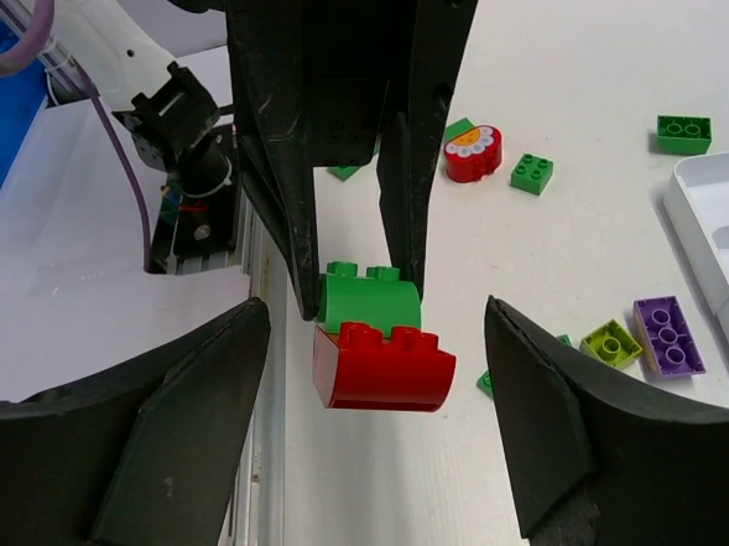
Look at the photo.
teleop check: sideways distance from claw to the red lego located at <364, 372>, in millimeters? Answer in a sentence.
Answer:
Seen from the wrist camera, the red lego located at <364, 372> is offset from the fingertips by 2mm left.
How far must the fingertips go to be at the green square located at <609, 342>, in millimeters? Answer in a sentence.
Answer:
Measured at the fingertips, my distance to the green square located at <609, 342> is 291mm.
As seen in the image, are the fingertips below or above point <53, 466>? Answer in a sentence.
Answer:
The fingertips appear above point <53, 466> in the image.
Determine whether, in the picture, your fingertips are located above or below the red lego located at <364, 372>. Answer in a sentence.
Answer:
The fingertips appear above the red lego located at <364, 372> in the picture.
